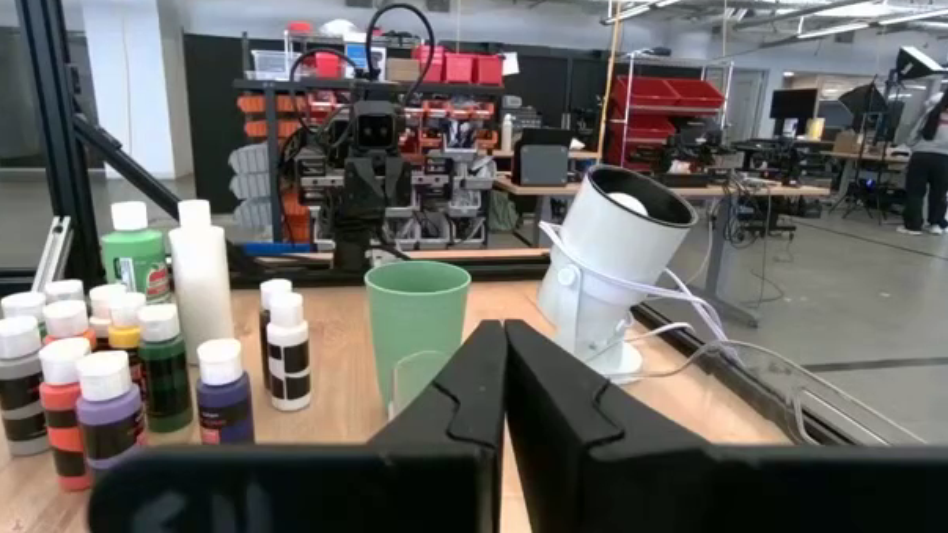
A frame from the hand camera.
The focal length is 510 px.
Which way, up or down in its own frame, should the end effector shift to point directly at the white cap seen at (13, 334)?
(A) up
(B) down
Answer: (B) down
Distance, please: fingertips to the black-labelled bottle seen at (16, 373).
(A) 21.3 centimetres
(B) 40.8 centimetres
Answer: (B) 40.8 centimetres
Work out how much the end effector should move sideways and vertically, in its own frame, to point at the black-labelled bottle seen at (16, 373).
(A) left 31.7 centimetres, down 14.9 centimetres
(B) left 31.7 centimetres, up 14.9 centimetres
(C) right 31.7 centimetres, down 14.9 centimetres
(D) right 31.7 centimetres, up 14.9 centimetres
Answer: (A) left 31.7 centimetres, down 14.9 centimetres
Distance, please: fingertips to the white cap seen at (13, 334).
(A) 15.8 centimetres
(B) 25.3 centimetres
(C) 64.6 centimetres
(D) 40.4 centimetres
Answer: (D) 40.4 centimetres
